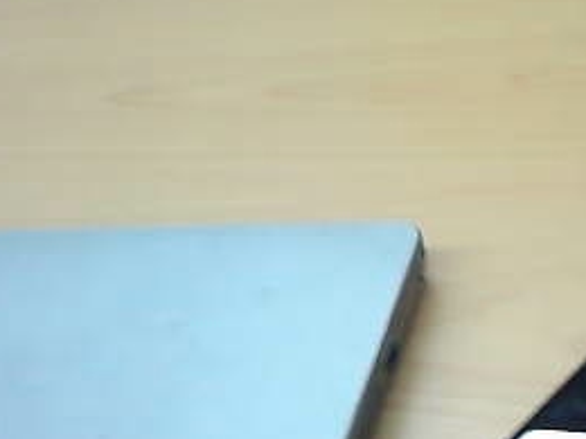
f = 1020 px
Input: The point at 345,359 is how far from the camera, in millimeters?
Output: Close to 347 millimeters.
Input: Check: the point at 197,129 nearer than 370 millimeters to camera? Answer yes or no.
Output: No.
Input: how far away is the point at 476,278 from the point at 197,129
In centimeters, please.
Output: Straight line: 21.8 centimeters.
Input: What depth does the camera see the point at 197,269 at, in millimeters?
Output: Looks like 415 millimeters.
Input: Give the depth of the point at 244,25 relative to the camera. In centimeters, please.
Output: Maybe 66.7 centimeters.
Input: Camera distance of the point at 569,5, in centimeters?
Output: Close to 57.8 centimeters.
